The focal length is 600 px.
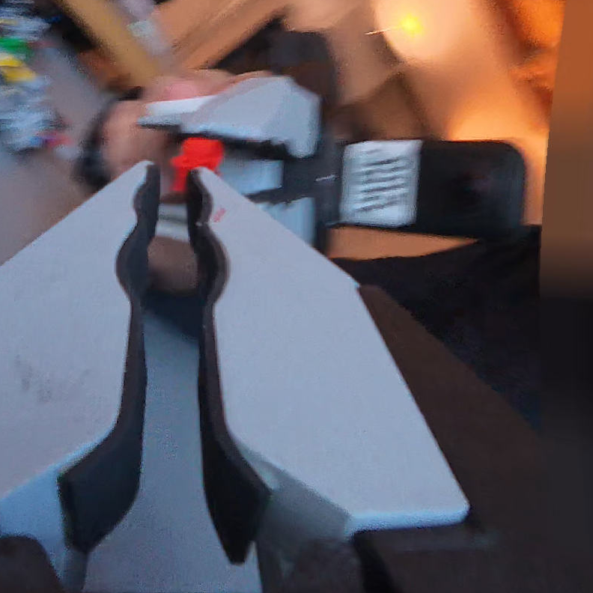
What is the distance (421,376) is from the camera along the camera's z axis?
0.087 m

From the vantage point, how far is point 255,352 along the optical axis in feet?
0.280

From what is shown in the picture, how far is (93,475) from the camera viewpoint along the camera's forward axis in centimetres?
6.9

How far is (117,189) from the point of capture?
11.3cm

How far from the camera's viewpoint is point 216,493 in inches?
3.20

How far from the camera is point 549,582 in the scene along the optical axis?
2.67 inches

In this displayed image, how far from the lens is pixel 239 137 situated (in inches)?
6.56

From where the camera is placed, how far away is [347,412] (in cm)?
8.0
